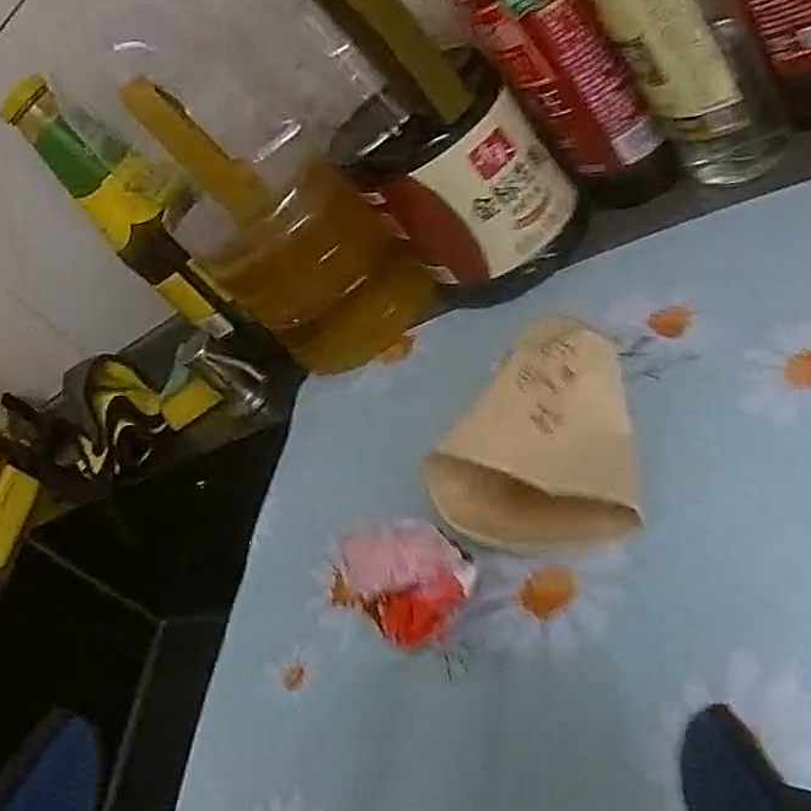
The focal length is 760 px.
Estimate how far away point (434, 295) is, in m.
0.441
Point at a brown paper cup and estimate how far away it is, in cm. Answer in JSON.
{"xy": [537, 472], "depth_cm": 25.5}
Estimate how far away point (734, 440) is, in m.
0.261
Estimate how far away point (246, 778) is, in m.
0.329
